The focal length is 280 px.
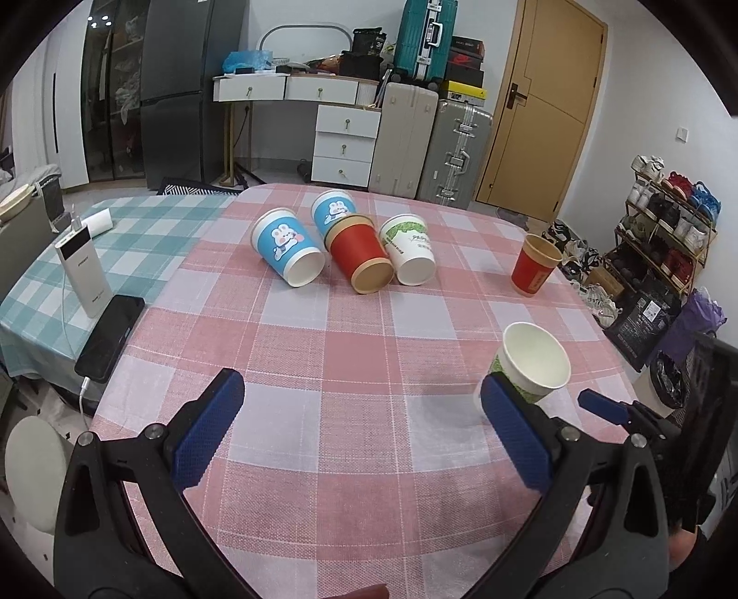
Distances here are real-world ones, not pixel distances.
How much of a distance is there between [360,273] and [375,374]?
0.117 meters

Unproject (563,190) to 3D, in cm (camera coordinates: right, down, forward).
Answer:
(195.1, -97.9, 211.2)

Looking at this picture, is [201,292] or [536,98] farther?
[536,98]

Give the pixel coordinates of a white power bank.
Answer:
(84, 272)

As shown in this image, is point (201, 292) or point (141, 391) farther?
point (201, 292)

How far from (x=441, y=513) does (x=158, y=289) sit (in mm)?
519

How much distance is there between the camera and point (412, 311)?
0.345 meters

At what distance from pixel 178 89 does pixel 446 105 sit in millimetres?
1593

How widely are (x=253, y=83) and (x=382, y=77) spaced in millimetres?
729

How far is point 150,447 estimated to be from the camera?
0.056m

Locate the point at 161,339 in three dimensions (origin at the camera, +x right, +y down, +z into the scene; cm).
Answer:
(-21.5, 5.1, 24.6)

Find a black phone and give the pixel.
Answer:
(110, 337)

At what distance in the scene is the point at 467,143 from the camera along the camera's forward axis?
55.66 inches

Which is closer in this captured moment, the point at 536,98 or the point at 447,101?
the point at 447,101

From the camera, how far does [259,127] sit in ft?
5.709

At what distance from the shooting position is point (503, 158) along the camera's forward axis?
194.9 centimetres

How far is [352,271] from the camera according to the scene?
0.334 m

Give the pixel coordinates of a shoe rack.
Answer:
[664,230]

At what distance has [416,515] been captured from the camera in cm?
16.6

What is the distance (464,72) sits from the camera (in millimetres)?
1256
